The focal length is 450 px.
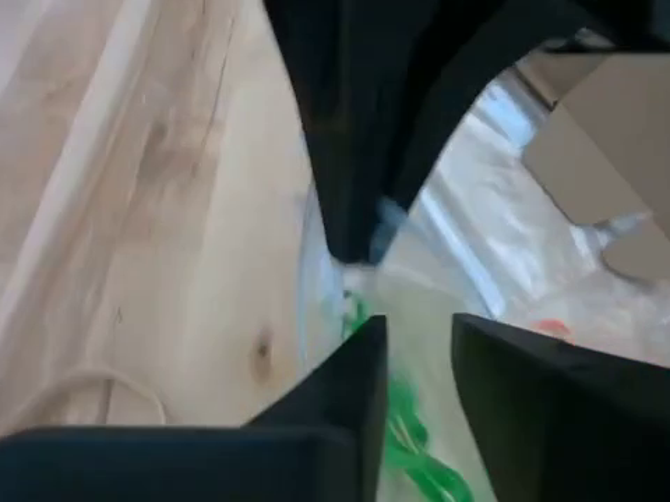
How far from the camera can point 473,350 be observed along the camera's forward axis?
0.086 m

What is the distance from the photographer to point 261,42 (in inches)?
13.48

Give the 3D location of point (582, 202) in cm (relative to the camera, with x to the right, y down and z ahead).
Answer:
(17.4, -3.4, 30.2)

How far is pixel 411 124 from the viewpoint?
4.18 inches

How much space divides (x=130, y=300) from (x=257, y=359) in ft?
0.235

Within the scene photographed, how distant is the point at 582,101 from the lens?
0.998 ft

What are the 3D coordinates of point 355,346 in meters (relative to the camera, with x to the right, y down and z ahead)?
(0.004, 0.018, 0.084)

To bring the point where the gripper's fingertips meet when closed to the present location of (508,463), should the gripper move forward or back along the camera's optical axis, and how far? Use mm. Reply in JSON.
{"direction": "back", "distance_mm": 37}

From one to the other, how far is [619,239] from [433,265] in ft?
0.454

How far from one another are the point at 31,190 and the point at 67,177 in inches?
0.73

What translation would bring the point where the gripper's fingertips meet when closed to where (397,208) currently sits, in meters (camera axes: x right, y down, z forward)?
(-0.004, -0.030, 0.010)

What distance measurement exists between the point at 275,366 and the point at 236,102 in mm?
181

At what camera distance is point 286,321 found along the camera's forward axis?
24.5 cm

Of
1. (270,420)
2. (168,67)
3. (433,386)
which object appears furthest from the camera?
(168,67)

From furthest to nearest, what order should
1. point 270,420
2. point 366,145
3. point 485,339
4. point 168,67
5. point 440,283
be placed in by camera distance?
point 168,67
point 440,283
point 366,145
point 485,339
point 270,420

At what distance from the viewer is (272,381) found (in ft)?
0.755

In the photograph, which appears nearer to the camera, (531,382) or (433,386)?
(531,382)

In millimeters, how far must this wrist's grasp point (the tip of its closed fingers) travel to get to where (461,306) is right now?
165

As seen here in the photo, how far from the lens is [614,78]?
0.948 ft

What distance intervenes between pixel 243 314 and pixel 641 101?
0.286 meters

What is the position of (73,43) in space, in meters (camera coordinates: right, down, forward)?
(-0.174, -0.138, 0.317)

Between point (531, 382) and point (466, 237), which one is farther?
point (466, 237)

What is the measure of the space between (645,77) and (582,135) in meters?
0.051

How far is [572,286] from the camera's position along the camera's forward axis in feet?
0.914

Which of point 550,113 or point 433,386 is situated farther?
point 550,113

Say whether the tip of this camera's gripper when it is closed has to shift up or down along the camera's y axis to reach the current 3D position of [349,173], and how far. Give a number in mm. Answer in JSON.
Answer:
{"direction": "up", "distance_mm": 38}

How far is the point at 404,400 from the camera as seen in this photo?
23.1cm
